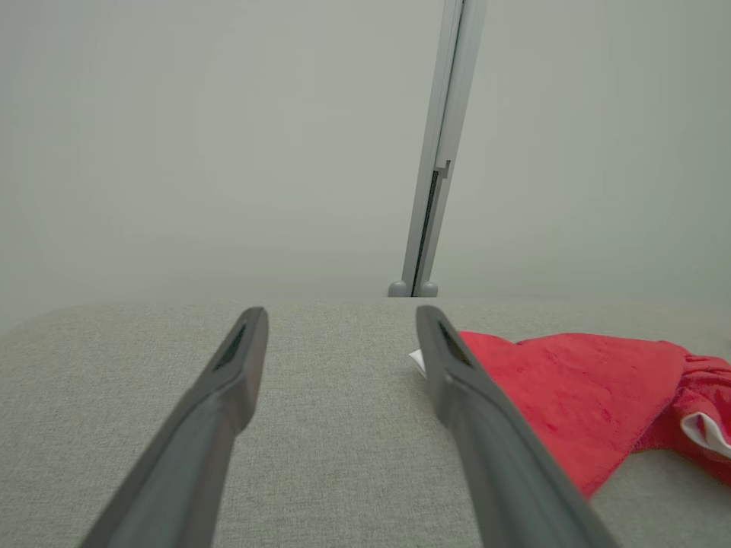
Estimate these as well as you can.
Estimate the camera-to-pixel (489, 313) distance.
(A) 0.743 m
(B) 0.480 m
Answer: (B) 0.480 m
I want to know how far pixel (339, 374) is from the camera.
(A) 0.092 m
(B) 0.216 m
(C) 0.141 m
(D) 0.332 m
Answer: (D) 0.332 m
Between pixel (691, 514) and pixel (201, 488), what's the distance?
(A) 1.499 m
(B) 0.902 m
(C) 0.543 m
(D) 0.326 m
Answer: (D) 0.326 m
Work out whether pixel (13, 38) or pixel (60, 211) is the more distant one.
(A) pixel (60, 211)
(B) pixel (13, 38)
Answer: (A) pixel (60, 211)
